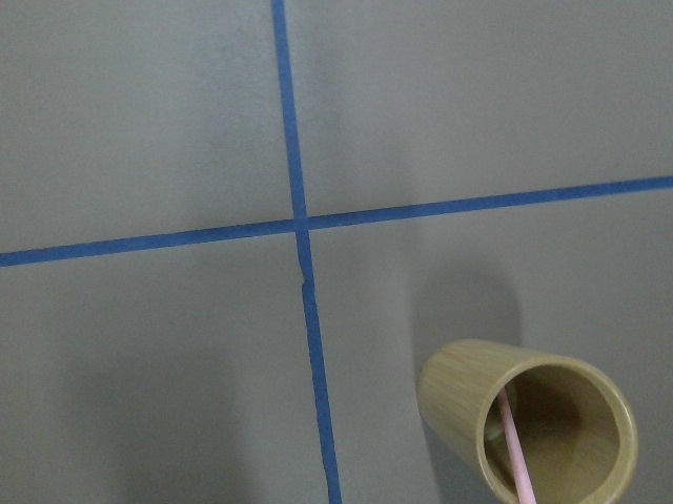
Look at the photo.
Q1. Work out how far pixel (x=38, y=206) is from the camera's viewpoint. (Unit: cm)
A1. 35.4 cm

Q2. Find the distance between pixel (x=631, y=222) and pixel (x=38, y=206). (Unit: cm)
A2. 45.8 cm

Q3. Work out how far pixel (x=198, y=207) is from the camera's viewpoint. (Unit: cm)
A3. 36.4 cm

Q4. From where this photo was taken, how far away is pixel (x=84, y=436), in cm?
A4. 34.2 cm

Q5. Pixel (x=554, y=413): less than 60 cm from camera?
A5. yes

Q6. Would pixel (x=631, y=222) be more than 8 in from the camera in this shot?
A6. yes

